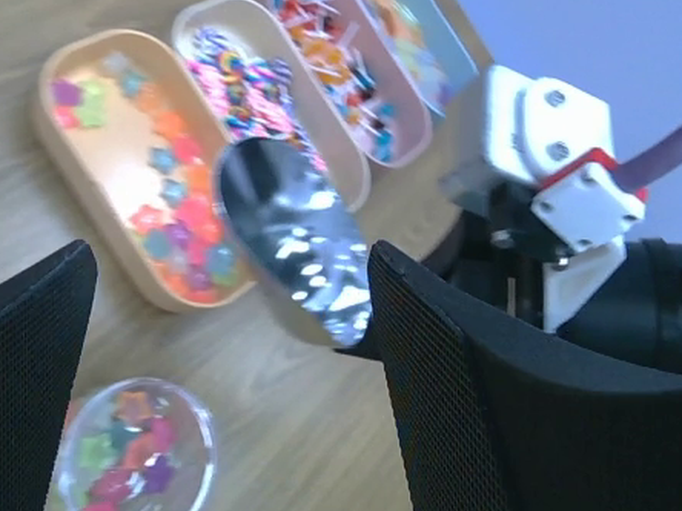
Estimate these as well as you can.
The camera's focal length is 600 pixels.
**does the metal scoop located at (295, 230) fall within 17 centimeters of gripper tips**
Yes.

